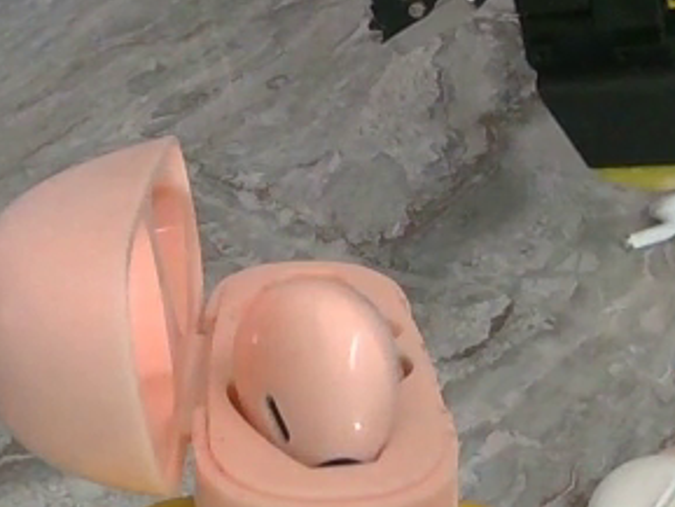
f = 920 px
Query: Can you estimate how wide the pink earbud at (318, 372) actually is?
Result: About 0.5 in.
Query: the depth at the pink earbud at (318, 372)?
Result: I'd estimate 2.6 in.
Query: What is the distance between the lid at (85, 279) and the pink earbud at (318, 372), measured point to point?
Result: 0.8 in
